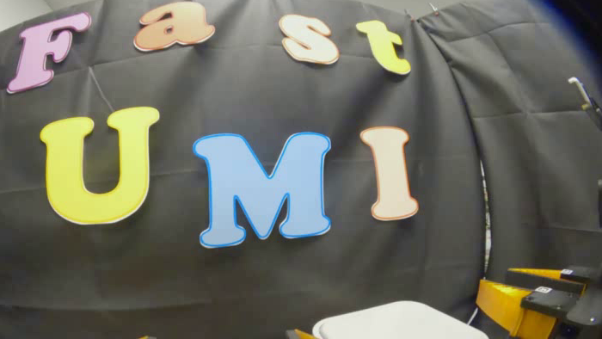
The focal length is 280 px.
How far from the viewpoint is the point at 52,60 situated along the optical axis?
0.520 meters

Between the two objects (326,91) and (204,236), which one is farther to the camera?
(326,91)

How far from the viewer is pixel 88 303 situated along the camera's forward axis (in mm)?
435

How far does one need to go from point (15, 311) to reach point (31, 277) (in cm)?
16.0

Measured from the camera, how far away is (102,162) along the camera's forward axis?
1.725 feet

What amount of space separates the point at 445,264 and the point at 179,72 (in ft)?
3.581

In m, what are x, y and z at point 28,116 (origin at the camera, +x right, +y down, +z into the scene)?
(-0.702, -0.215, 0.462)

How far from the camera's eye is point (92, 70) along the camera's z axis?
553mm

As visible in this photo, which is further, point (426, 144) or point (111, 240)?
point (426, 144)

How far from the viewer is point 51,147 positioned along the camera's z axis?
0.472m

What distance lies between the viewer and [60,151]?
0.481m

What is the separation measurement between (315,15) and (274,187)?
726 mm

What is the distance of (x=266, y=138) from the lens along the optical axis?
26.76 inches

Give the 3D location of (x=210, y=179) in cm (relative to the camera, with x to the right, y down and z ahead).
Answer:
(-20.5, 2.3, 59.8)

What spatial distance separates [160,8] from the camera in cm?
65.4

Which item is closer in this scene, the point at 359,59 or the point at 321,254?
the point at 321,254

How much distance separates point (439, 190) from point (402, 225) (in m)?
0.231

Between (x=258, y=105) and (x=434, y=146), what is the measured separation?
0.641 m

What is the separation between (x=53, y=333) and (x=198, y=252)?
50.8cm

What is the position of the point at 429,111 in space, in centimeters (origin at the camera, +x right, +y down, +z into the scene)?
(50.2, -26.0, 95.2)

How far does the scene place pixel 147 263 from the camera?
0.517 meters
